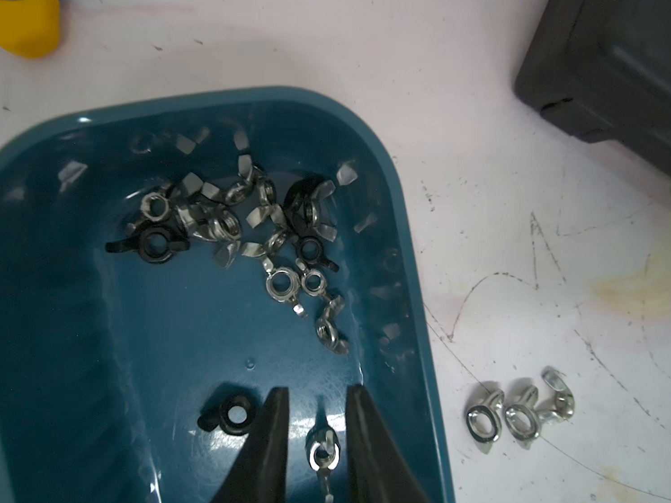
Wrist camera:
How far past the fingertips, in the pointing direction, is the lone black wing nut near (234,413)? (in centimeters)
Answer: About 5.0 centimeters
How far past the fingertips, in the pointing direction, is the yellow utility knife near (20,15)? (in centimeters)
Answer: About 11.2 centimeters
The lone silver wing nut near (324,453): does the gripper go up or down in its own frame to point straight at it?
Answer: Down
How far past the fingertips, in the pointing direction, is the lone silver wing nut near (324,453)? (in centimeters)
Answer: About 4.7 centimeters
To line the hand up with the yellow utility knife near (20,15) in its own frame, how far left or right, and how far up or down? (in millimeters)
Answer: 144 millimeters left and 110 millimeters up
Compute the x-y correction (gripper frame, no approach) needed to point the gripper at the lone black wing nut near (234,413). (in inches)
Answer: 1.9 inches left and 3.1 inches down
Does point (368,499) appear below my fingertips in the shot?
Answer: Yes
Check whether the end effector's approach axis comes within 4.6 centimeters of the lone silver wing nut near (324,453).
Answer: No
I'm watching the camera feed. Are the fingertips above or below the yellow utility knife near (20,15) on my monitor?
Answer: Below
